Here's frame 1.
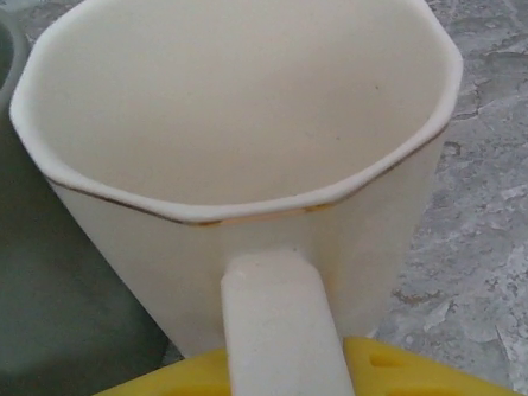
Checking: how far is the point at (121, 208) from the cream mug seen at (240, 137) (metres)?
0.073
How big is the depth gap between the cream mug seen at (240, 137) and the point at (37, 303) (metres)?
0.032
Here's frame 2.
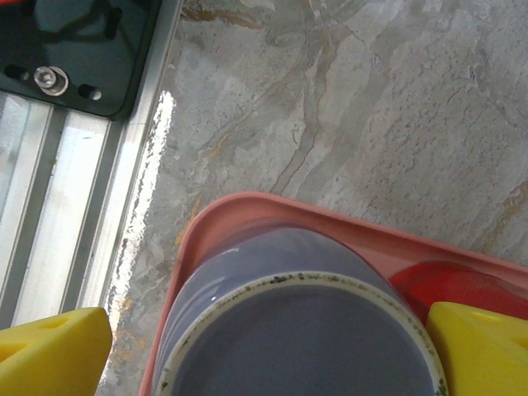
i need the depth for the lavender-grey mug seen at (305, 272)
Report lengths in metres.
0.078
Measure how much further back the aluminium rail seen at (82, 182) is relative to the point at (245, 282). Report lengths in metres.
0.083
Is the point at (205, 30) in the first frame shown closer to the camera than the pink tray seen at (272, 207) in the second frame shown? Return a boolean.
True
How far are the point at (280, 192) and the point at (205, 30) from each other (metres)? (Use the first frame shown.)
0.053
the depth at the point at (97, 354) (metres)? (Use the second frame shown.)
0.088
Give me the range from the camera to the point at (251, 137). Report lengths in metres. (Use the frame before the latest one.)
0.138
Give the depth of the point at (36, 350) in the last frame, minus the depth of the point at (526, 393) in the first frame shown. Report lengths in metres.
-0.081
